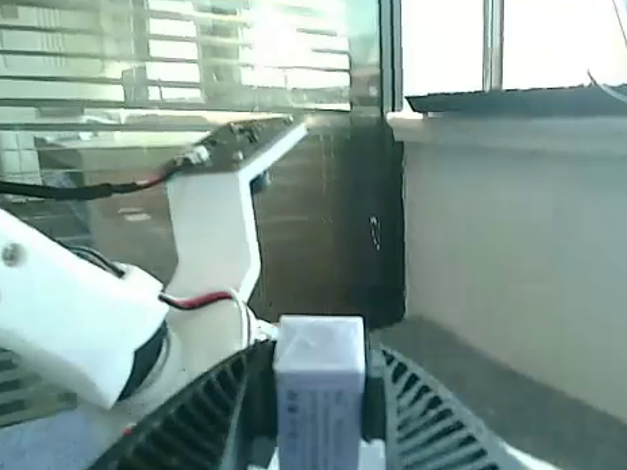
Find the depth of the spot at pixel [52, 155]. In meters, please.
Close to 0.641 m.
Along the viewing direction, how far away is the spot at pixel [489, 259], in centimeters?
Around 67.6 cm.
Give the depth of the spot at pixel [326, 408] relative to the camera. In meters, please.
Its depth is about 0.119 m.
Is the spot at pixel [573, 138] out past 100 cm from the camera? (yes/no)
No
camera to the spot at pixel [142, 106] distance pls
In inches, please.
26.2 in from the camera.
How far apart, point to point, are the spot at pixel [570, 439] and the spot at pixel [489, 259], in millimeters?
Approximately 212 mm.
